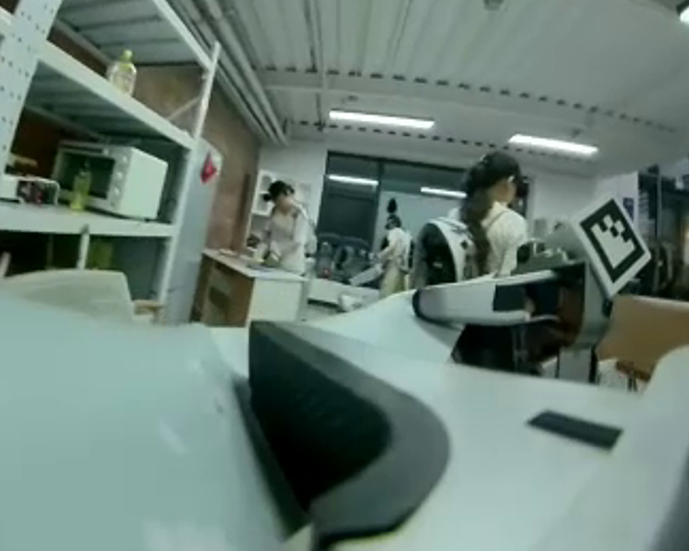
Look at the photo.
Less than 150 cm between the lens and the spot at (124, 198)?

Yes

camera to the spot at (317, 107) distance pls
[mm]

4052 mm

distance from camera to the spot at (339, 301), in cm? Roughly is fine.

425 cm

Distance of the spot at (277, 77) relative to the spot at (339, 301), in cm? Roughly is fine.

281 cm

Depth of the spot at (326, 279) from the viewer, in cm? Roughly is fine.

519 cm

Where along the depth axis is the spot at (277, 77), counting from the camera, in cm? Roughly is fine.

307 cm

